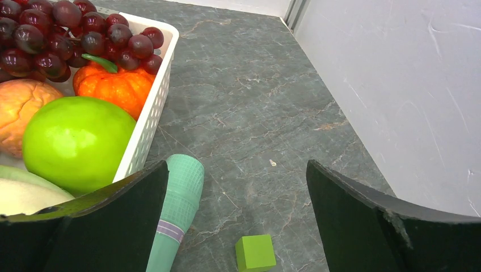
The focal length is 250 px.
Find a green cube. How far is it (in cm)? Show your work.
Location: (255, 253)
Edges: (236, 255), (274, 252)
Span in the image = sqrt((274 - 236)^2 + (255 - 252)^2) = 38 px
Actual span: about 3.1 cm
Distance = focal length * actual span / span in the image = 250 * 3.1 / 38 = 20.4 cm
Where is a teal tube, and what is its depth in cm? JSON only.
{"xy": [176, 215], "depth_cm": 18.2}
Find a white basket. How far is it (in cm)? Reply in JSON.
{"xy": [150, 113], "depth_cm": 18.5}
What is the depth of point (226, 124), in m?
0.303
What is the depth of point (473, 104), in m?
0.258
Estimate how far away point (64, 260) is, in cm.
6.3
